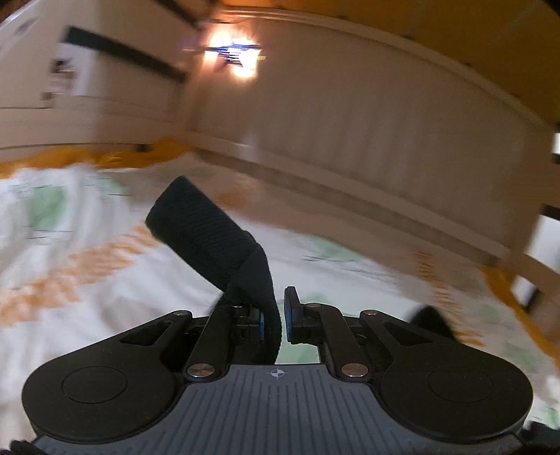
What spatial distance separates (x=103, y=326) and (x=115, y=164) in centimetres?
65.3

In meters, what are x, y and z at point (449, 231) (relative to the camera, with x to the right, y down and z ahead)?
(0.810, -0.013, 1.033)

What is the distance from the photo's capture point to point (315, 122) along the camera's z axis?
1090 millimetres

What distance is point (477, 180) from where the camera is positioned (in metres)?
0.962

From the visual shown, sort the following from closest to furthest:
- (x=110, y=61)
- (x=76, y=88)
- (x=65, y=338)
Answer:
(x=65, y=338) → (x=76, y=88) → (x=110, y=61)

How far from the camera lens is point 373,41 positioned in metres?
0.919

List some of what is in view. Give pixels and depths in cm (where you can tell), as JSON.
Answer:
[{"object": "sleeve", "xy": [209, 234]}, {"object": "lit lamp", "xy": [238, 52], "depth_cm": 104.6}]

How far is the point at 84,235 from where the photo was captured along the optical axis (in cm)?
43.2

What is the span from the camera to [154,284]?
42.7 centimetres

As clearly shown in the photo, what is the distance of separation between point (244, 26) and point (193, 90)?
0.429 m

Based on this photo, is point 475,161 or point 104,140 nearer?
point 104,140

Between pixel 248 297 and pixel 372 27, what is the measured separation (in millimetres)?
1330

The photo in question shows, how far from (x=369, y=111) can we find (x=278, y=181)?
1.748 ft

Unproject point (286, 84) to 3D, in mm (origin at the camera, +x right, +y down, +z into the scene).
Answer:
(43, -696, 1072)

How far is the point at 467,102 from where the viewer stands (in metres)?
0.878

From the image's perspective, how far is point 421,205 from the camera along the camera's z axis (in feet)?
3.485

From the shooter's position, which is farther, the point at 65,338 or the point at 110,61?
the point at 110,61

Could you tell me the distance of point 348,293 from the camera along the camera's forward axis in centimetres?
60.5
